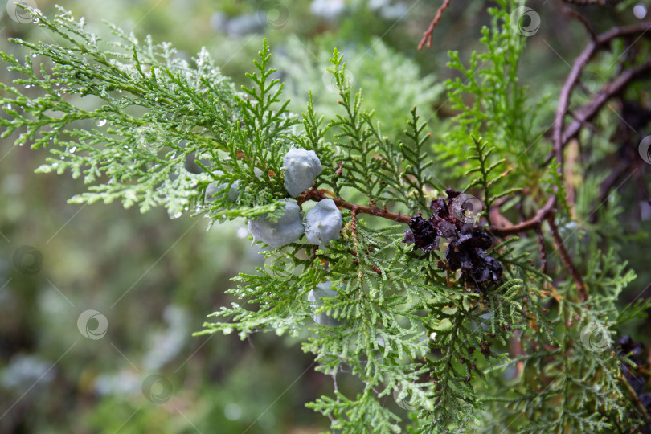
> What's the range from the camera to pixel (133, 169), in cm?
18 centimeters.
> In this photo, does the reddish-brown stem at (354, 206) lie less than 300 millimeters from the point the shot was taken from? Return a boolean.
True
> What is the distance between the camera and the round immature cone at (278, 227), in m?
0.18 meters.
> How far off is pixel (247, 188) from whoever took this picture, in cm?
18 centimeters.
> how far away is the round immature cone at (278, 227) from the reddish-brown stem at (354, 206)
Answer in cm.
3 centimeters.
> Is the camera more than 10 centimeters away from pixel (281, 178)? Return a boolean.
True
